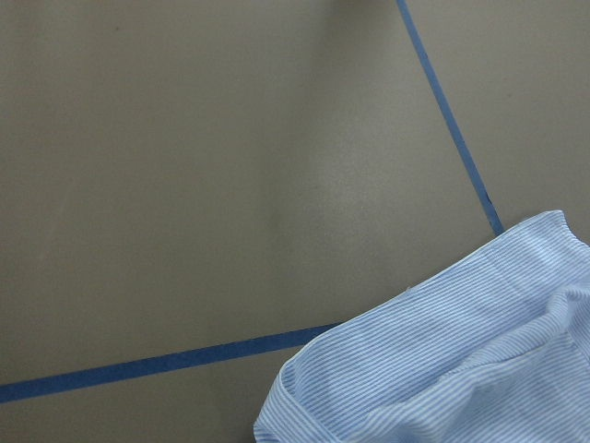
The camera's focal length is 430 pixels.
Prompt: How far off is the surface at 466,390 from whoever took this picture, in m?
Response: 0.274

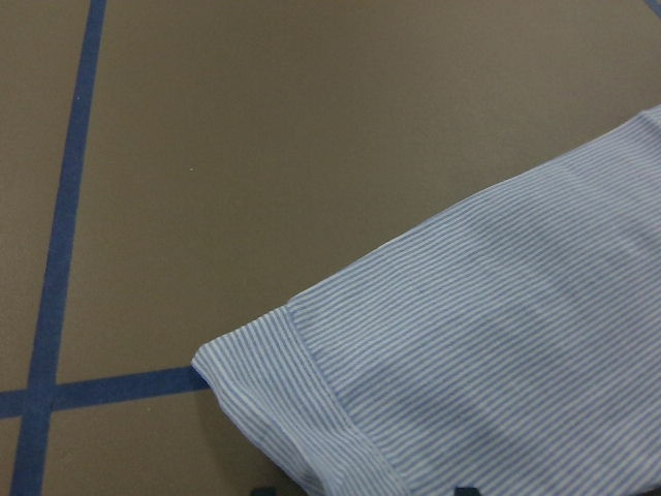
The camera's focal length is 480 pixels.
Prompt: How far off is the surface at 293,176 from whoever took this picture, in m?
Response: 0.240

